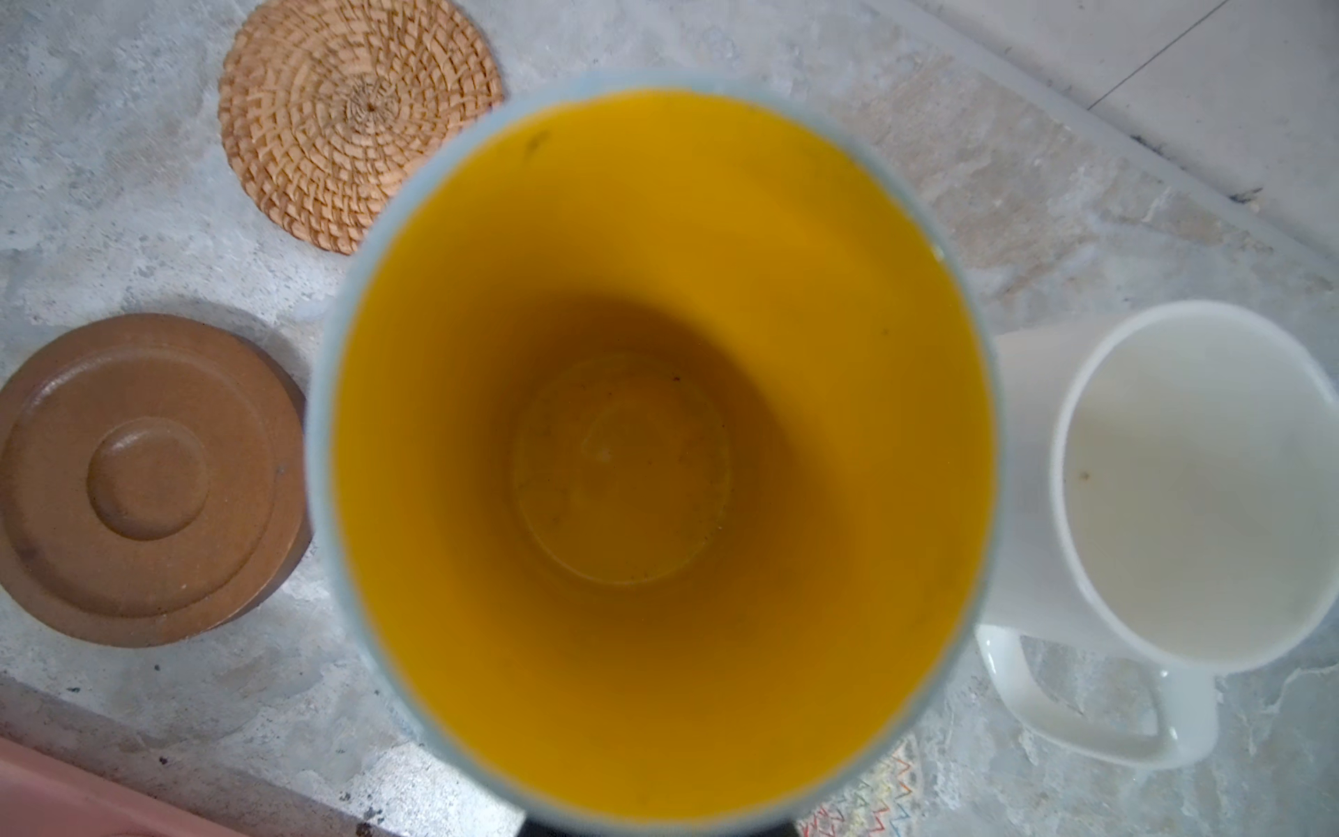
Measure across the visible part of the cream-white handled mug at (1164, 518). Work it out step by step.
Actual size ≈ 11.5 cm
Edge pixels: (1147, 767), (1179, 303)
Size in the image = √((1179 − 1147)² + (767 − 303)²) = 465 px
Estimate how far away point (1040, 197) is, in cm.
21.7
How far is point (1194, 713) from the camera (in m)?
0.12
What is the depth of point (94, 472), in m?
0.17
